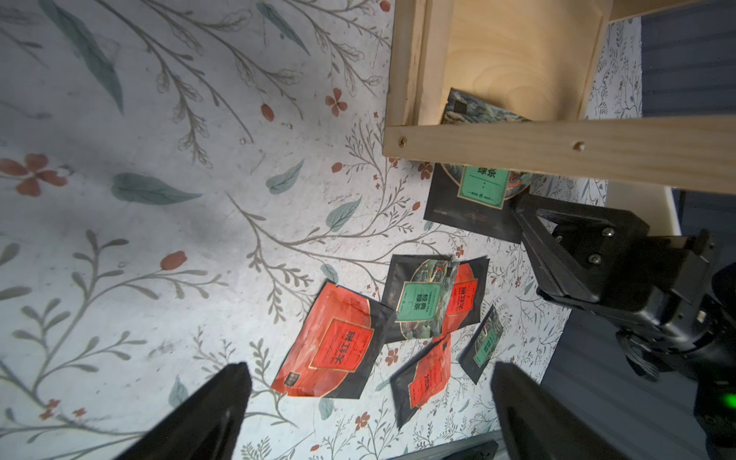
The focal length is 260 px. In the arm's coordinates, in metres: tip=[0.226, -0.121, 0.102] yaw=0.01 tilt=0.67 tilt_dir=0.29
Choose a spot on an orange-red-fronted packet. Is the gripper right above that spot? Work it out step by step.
Orange-red-fronted packet: pixel (335, 349)
Where the gripper would land: (282, 279)
Offset right in the picture ≈ 0.033 m
Offset up in the picture ≈ -0.064 m
Picture right, in the arm's axes = (cos(yaw), sin(yaw)) = (cos(0.01), sin(0.01)) = (1.000, 0.010)
Picture up, in the arm's axes = (-sin(yaw), cos(yaw)) = (-0.010, 1.000)
Move = offset right × picture right + offset up × picture up = 0.033 × (1.000, 0.010) + (-0.064) × (-0.010, 1.000) = (0.034, -0.064) m
Target = tip + move = (0.226, -0.121) + (0.034, -0.064) = (0.260, -0.185) m
Distance to move = √(0.034² + (-0.064)²) = 0.072 m
Lined up (within 0.02 m)? 0.072 ≥ 0.02, so no
